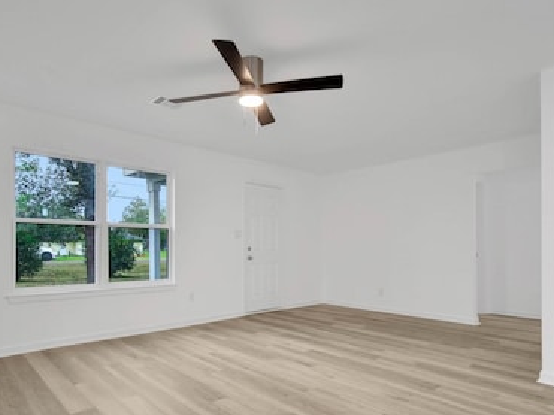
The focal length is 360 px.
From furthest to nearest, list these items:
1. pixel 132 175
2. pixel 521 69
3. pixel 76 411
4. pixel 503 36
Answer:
pixel 132 175 → pixel 521 69 → pixel 503 36 → pixel 76 411

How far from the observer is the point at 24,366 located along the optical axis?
2.92 metres

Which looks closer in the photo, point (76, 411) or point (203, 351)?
point (76, 411)

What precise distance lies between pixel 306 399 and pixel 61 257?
9.82 feet

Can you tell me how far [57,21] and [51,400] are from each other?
8.27ft

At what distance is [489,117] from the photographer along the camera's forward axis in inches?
171

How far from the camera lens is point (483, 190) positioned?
6.28 metres

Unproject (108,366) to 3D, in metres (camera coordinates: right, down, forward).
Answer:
(-1.52, 1.44, 3.00)

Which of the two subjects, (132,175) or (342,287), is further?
(342,287)

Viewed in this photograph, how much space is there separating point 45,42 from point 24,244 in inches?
81.6

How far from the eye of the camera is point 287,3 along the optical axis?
7.39 feet

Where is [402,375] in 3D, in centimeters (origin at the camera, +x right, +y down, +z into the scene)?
(103, 142, 302)

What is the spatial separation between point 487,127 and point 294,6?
3379 mm

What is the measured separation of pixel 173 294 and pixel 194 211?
3.89 ft

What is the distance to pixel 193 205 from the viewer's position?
5.00 m

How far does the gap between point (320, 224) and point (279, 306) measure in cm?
187

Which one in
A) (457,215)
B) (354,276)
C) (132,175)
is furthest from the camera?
(354,276)

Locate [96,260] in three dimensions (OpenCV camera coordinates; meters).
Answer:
(-2.12, 0.63, 4.02)

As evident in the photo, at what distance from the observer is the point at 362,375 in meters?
2.99

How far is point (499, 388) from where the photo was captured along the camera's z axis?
9.19 feet

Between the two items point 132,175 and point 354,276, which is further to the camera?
point 354,276

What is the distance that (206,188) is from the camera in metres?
5.21

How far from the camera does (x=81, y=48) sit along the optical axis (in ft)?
8.58
